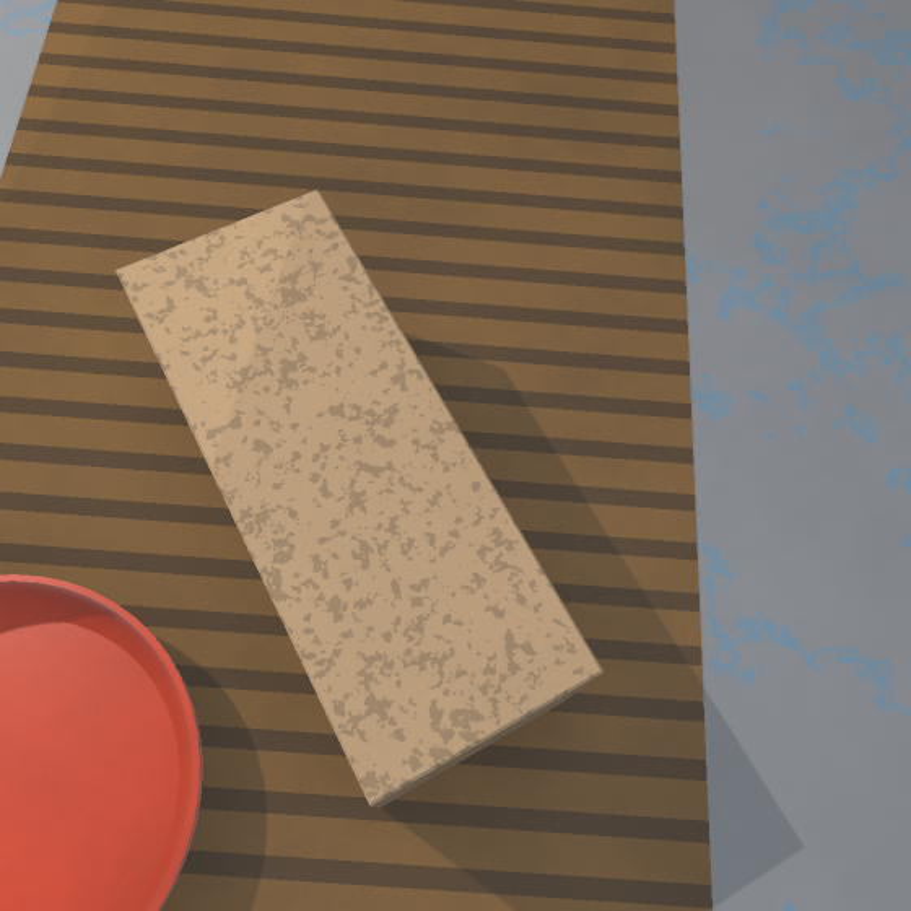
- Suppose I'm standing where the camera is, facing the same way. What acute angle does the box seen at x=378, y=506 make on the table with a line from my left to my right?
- 61°
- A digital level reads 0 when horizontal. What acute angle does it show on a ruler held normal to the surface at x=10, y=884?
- 90°
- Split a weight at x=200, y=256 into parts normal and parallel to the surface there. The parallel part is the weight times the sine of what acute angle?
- 0°
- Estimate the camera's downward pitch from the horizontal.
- 68°
